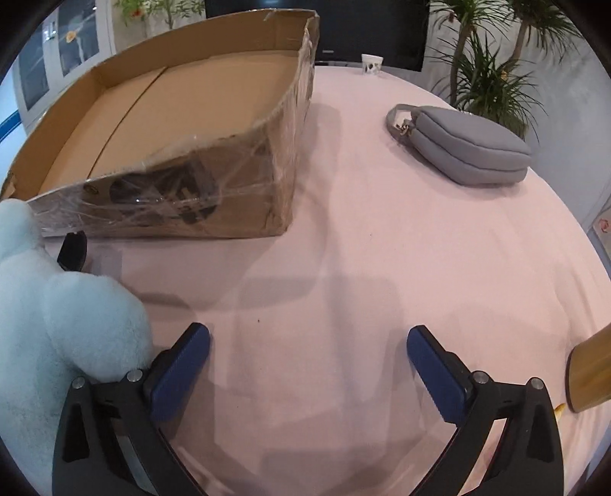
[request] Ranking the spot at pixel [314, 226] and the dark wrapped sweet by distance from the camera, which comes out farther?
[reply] I can't spot any dark wrapped sweet.
[request] The spot at pixel [128, 229] is how far from the spot at pixel [326, 325]?
[reply] I'd say 15.7 cm.
[request] At which pixel can you see a white cup, and how far away, in centimeters?
[reply] [371, 63], 50.4 cm
[request] What is the distance between the camera and the grey pouch?
[reply] Depth: 17.0 cm.
